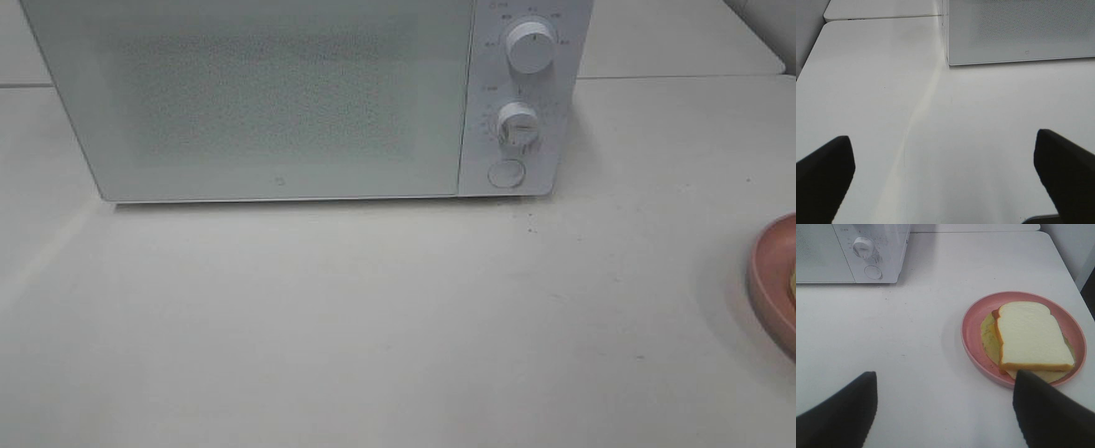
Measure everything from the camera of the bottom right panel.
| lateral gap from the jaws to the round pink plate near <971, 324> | 56 millimeters to the right |
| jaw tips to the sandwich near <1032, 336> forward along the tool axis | 236 millimeters |
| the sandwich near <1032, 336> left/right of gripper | right |
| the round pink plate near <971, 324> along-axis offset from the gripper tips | 311 millimeters |
